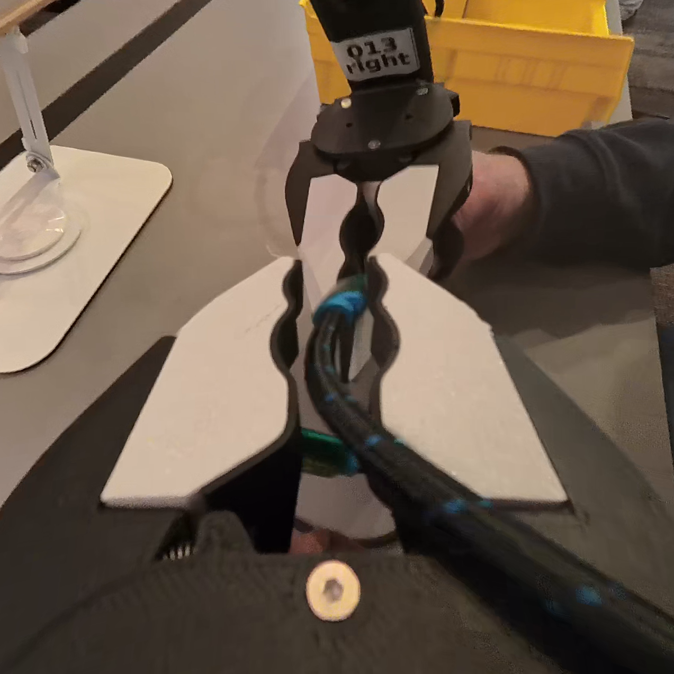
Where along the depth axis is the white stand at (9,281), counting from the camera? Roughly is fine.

Somewhere near 13 inches.

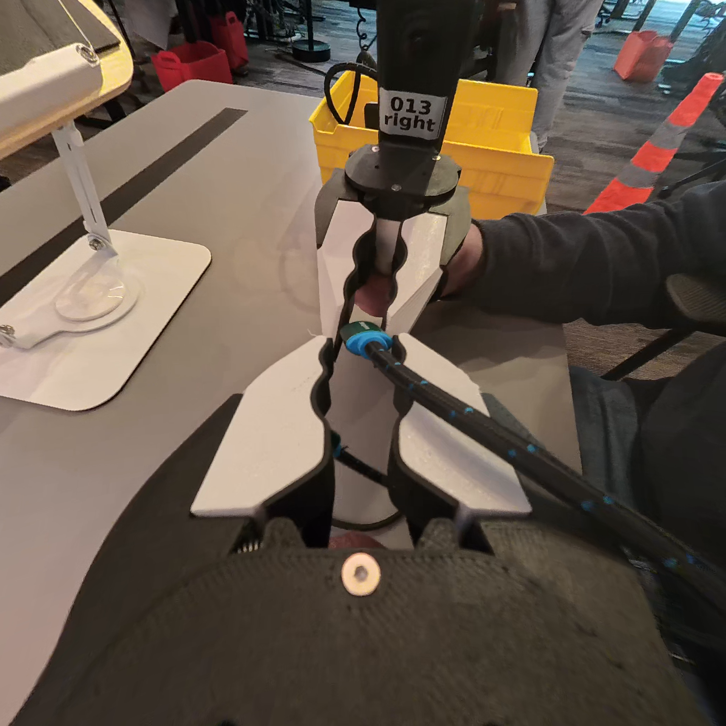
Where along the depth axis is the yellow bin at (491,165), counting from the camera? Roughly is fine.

Somewhere near 14 inches.

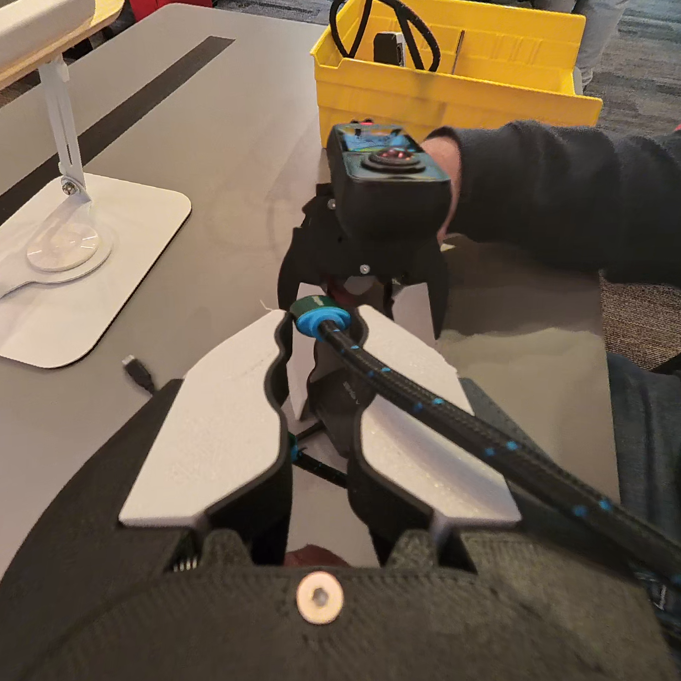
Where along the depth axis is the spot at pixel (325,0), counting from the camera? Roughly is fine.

Somewhere near 108 inches.

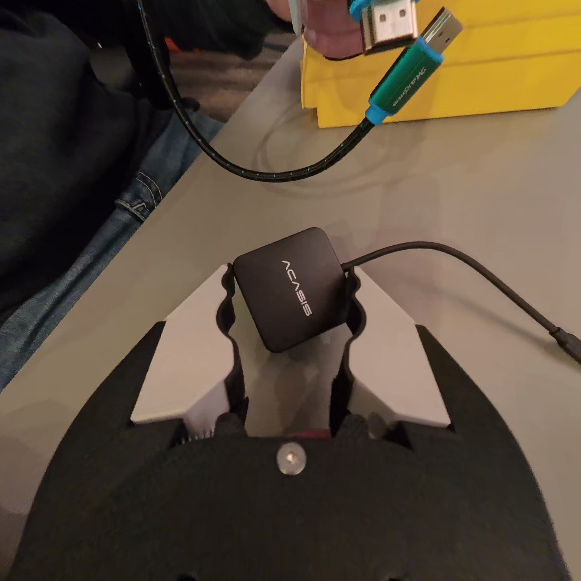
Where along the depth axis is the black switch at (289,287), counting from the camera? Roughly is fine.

Somewhere near 5 inches.

